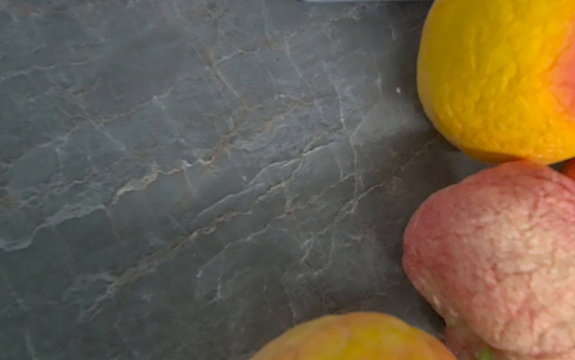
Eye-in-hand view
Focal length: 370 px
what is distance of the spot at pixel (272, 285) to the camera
around 122 mm

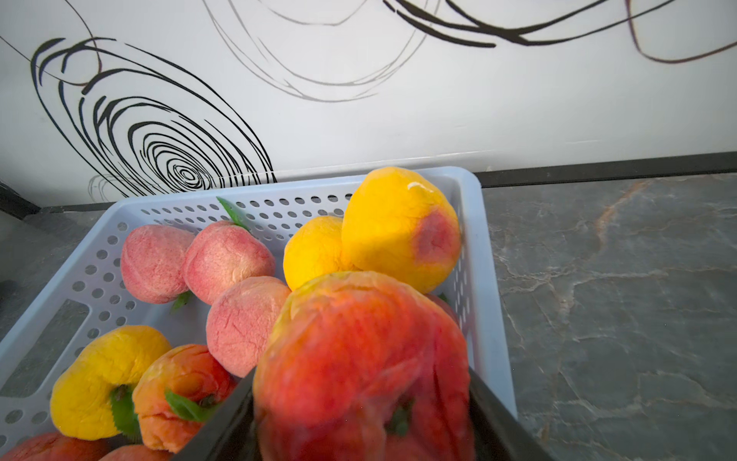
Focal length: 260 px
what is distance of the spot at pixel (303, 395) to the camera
around 60 mm

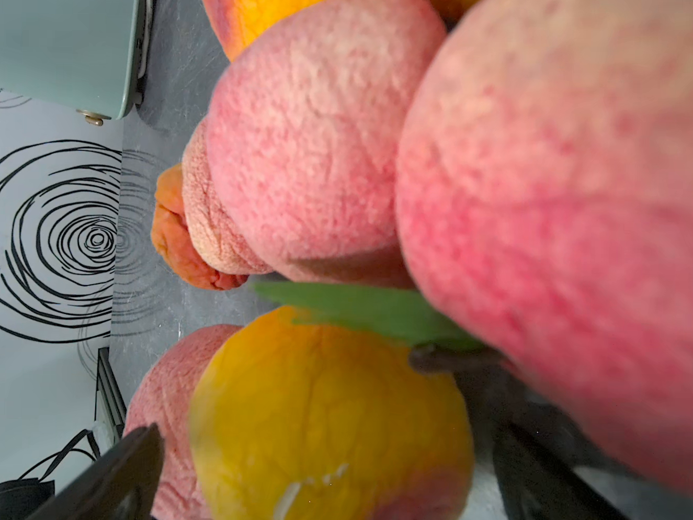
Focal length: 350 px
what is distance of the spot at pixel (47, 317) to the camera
around 559 mm

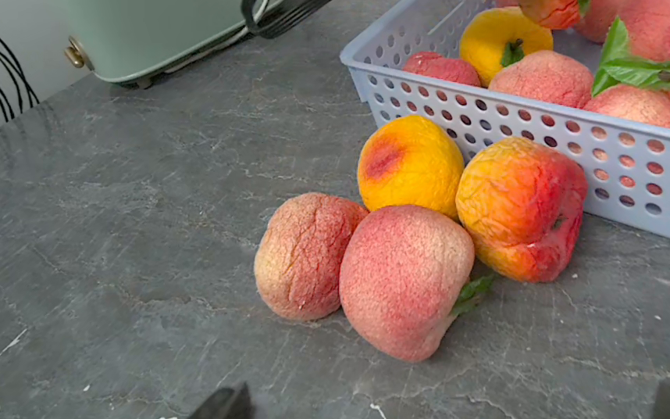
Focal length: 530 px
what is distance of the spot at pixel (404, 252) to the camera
around 249 mm

